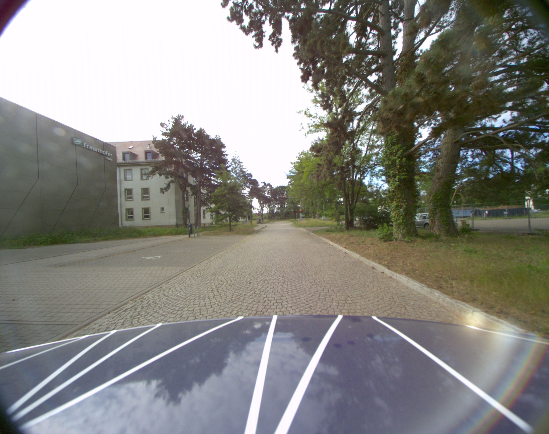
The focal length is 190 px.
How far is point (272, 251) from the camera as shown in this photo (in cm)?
997

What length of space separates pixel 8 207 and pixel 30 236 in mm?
2735

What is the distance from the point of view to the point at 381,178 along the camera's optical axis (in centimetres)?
801

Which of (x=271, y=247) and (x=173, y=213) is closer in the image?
(x=271, y=247)

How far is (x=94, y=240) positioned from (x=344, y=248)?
18483 mm

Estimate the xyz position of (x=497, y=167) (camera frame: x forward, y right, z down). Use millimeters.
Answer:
(10227, 11782, -2713)

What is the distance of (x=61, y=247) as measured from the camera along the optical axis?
12748mm

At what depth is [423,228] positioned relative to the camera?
13099mm

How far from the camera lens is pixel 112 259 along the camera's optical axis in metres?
9.08

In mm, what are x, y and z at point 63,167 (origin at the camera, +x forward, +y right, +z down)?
(16301, -17978, -4341)

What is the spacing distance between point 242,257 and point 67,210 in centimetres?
1836

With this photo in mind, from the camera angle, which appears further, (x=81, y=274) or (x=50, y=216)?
(x=50, y=216)

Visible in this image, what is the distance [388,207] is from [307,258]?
4.02 m

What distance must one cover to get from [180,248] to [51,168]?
44.2 feet

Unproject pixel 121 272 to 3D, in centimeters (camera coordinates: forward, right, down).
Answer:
(686, -547, 189)

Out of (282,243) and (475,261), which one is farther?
(282,243)

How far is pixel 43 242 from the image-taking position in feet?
42.0

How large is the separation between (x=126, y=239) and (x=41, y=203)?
240 inches

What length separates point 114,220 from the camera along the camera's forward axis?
57.7 feet

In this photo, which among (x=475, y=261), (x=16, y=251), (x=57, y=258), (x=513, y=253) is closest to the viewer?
(x=475, y=261)

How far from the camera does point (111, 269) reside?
23.8ft

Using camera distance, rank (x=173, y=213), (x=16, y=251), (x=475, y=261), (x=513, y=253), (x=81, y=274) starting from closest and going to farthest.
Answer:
(x=475, y=261) → (x=513, y=253) → (x=81, y=274) → (x=16, y=251) → (x=173, y=213)

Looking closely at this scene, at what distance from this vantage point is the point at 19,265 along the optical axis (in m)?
7.98
